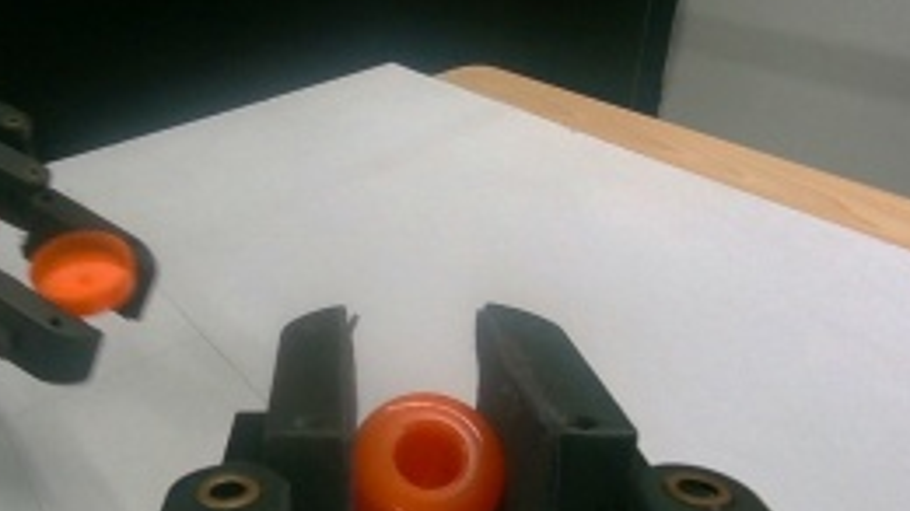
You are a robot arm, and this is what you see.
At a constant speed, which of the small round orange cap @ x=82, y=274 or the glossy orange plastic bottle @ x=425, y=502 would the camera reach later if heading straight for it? the small round orange cap
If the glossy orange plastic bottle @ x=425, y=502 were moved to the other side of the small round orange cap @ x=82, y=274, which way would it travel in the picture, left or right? left
